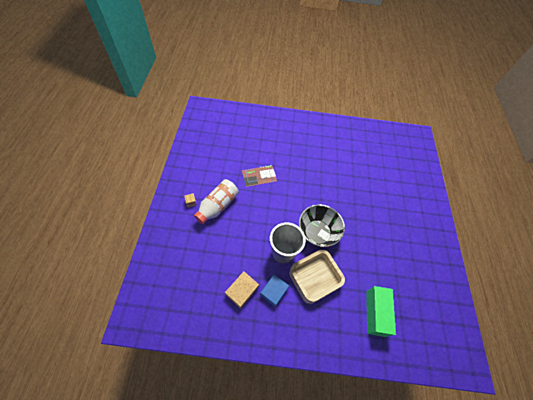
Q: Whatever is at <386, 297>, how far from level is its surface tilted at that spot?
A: 0°
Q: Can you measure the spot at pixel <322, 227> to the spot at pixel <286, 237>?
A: 10.7 centimeters
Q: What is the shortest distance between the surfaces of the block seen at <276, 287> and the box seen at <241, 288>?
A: 1.2 centimeters
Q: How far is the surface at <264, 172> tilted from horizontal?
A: 0°
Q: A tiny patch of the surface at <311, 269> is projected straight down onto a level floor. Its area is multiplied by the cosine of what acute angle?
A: 0°
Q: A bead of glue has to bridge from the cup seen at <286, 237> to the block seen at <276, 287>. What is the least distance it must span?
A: 3.3 centimeters
